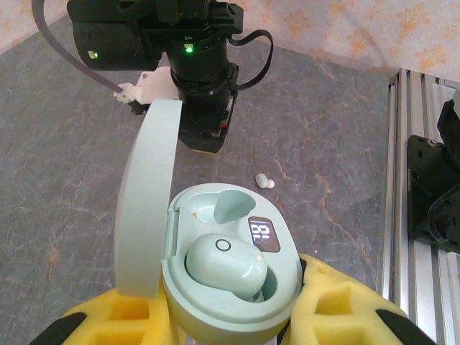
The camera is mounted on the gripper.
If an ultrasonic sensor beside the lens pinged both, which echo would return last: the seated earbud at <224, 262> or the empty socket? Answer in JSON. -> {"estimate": "the empty socket"}
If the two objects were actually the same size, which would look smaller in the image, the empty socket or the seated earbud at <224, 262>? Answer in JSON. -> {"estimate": "the empty socket"}
